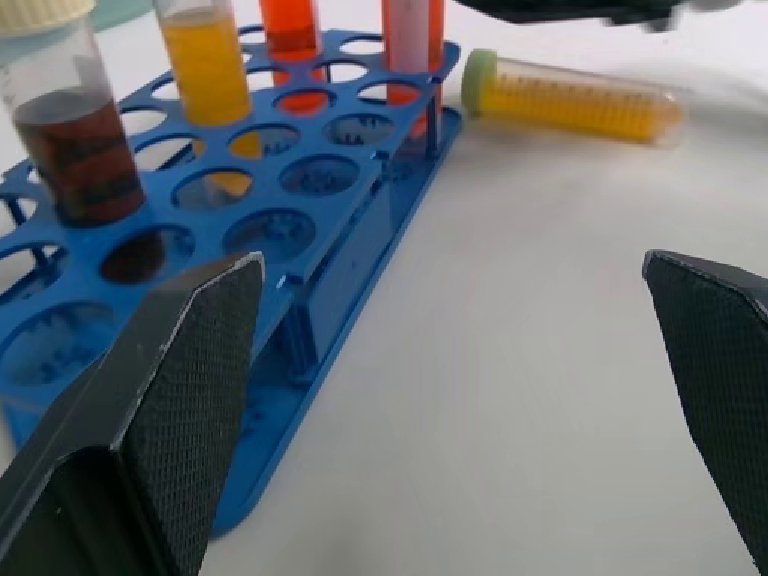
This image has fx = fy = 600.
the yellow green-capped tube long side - 0.112 meters
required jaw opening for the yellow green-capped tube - 0.033 meters
